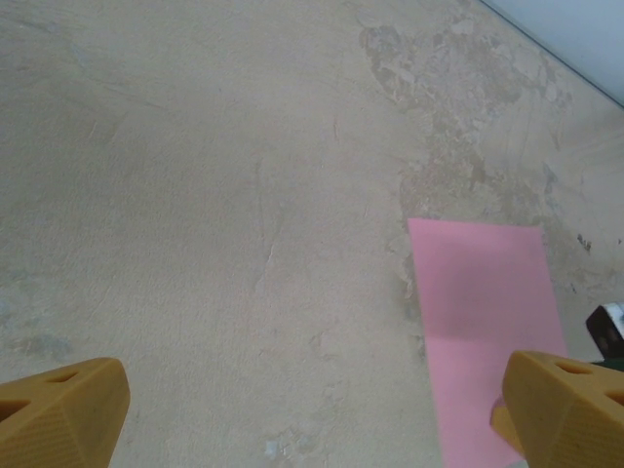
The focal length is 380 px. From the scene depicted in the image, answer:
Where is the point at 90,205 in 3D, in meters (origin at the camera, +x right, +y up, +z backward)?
(-0.107, 0.013, -0.185)

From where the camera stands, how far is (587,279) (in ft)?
1.42

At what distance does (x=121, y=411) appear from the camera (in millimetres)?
92

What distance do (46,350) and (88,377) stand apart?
0.11 meters

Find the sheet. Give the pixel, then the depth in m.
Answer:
[483,322], 0.318 m

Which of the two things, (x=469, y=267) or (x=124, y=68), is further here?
(x=469, y=267)

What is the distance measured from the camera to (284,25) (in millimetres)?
278

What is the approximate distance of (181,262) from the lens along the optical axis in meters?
0.20

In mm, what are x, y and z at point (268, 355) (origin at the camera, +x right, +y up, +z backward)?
(-22, -70, -214)

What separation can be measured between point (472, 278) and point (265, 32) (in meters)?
0.26

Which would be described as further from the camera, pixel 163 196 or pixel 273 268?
pixel 273 268

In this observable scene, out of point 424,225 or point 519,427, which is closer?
point 519,427

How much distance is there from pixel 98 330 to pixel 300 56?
224mm

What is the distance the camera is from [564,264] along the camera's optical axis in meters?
0.41

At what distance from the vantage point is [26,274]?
0.542 ft

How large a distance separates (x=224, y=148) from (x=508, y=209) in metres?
0.29

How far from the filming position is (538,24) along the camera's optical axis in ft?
1.80

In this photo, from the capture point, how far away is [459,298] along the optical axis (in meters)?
0.31
